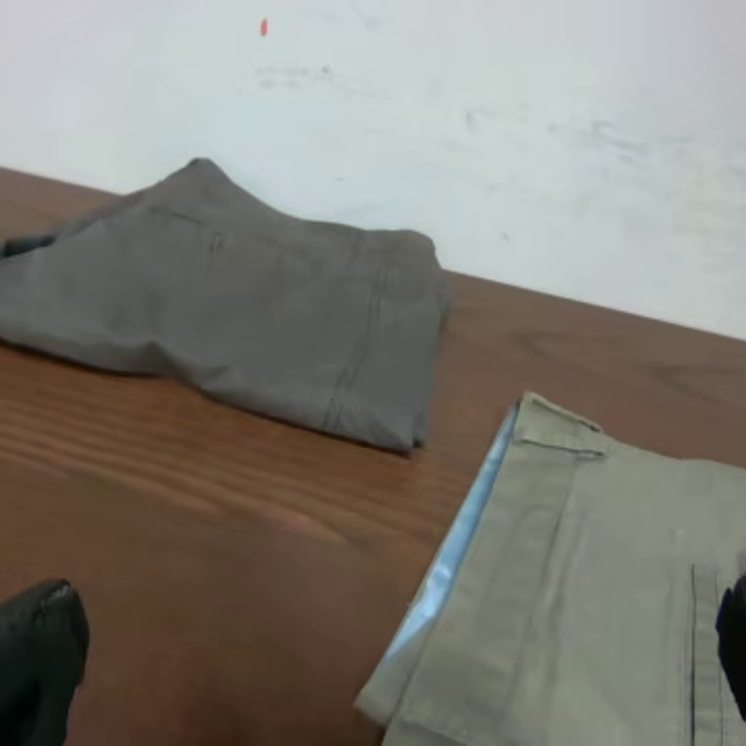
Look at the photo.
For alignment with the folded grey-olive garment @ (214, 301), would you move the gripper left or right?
Left
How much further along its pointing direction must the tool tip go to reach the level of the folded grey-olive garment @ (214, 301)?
32.0 centimeters
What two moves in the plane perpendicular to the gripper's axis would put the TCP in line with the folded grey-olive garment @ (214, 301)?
Left by 11.7 centimeters; down by 6.9 centimeters
